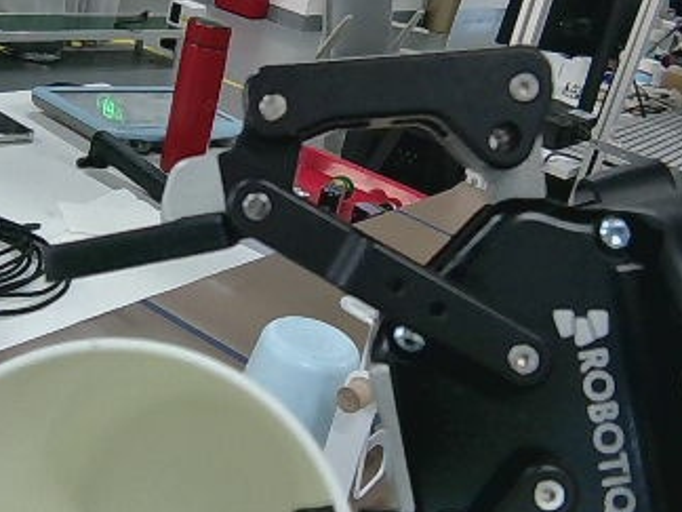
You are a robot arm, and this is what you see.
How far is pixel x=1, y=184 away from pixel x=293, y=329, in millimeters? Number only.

783

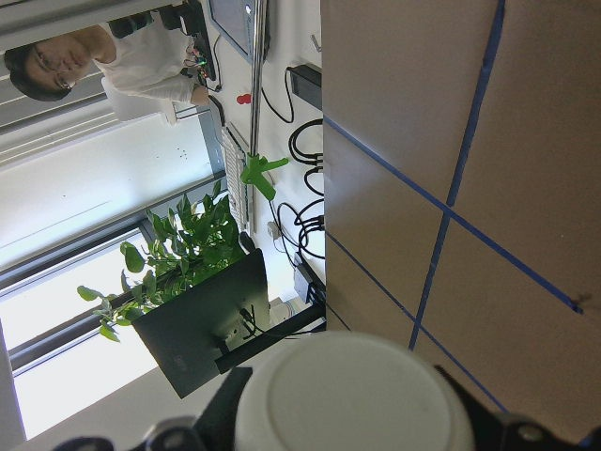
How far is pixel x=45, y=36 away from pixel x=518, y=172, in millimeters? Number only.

417

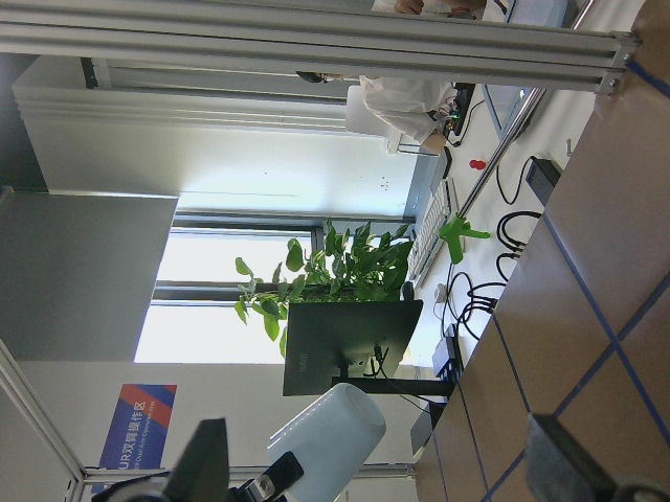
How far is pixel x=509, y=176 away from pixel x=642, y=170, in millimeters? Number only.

476

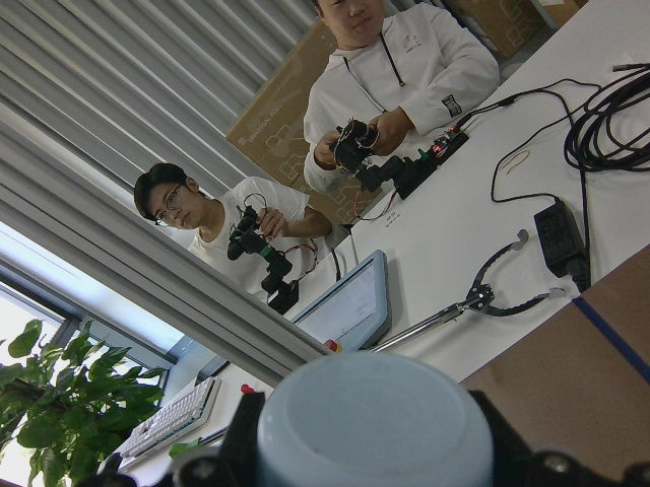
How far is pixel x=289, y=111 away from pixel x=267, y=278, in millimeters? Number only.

1812

